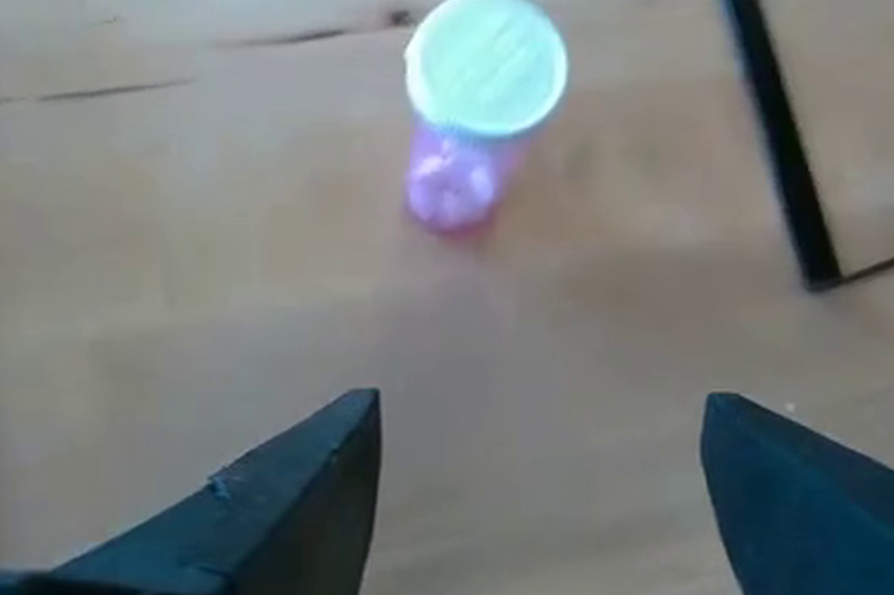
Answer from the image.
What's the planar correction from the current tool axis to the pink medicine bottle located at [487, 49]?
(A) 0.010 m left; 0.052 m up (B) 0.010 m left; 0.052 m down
A
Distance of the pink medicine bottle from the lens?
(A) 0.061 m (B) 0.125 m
B
